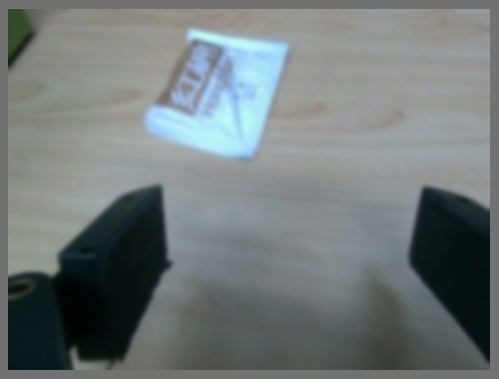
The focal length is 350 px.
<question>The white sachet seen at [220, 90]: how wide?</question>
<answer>approx. 5cm</answer>
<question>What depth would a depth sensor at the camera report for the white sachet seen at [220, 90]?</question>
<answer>approx. 15cm</answer>
